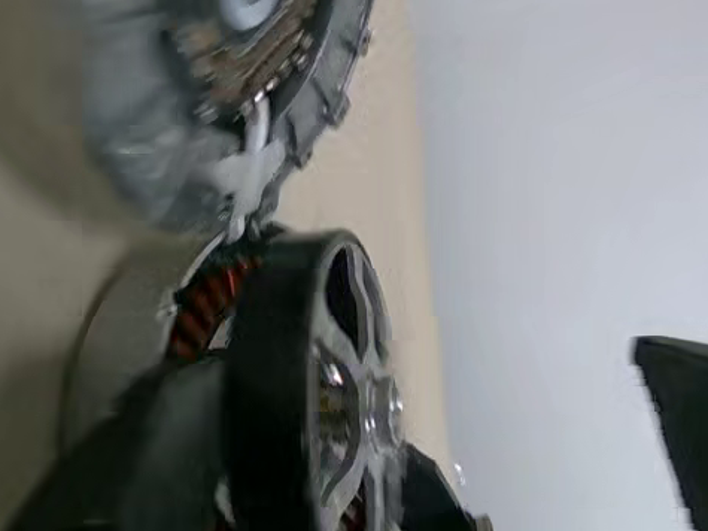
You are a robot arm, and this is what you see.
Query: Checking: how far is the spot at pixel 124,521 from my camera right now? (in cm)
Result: Close to 6.0 cm.
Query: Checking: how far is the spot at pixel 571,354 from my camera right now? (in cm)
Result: Close to 73.5 cm.
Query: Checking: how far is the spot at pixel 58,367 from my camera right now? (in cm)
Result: Close to 10.8 cm.
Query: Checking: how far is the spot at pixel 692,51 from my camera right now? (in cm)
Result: Close to 70.9 cm.
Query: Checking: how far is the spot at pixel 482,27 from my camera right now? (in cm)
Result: Close to 78.9 cm.
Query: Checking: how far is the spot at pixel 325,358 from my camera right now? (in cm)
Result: Close to 10.6 cm.
